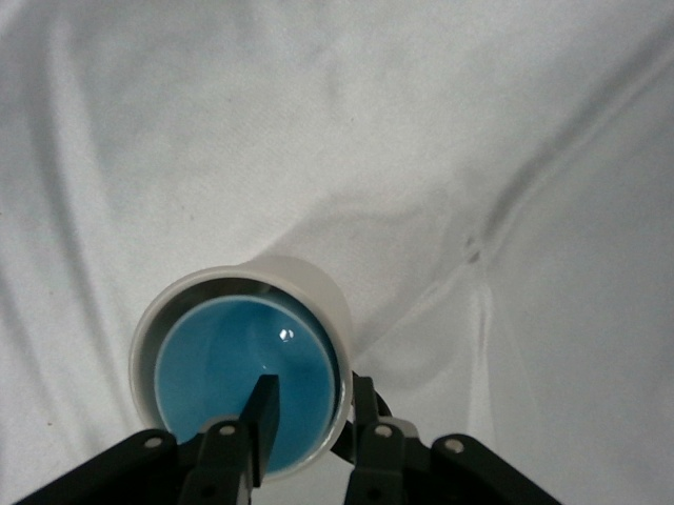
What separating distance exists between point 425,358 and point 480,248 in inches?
2.87

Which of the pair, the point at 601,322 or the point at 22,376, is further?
the point at 22,376

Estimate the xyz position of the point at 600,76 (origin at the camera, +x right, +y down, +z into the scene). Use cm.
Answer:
(14.1, -9.8, 22.0)

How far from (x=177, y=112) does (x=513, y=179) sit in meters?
0.200

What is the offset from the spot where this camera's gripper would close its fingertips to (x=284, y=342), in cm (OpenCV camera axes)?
(-1.7, -2.0, 3.9)

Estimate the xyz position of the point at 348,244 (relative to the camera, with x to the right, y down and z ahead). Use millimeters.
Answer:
(5, -7, 242)

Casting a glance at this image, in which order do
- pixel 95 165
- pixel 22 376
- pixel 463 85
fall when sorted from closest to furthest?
pixel 463 85 → pixel 95 165 → pixel 22 376

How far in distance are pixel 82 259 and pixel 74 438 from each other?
0.123 meters

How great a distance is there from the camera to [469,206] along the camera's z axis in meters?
0.233

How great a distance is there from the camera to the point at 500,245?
234 mm

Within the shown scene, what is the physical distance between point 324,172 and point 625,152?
0.167 metres

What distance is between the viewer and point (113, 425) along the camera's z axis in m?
0.269

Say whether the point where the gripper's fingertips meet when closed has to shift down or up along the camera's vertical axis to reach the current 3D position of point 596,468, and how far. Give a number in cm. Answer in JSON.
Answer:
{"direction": "down", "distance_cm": 6.6}

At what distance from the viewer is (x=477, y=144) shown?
0.752 ft

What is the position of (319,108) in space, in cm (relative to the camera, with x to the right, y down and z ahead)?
(-1.2, -8.5, 23.4)

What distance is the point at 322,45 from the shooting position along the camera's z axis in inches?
9.07

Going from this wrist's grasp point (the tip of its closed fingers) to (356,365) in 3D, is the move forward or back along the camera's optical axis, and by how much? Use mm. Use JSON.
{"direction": "forward", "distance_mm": 86}

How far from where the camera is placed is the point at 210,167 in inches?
9.60

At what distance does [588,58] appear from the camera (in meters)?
0.219

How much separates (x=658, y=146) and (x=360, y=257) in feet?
0.571

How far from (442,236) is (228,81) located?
6.08 inches

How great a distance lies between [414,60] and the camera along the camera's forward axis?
8.94 inches

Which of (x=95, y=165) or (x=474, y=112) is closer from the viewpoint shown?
(x=474, y=112)

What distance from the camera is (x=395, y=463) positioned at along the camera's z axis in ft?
0.334

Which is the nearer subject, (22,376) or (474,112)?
(474,112)

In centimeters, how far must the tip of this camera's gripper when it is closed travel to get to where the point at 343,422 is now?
1.3

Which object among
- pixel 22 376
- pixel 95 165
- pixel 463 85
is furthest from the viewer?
pixel 22 376
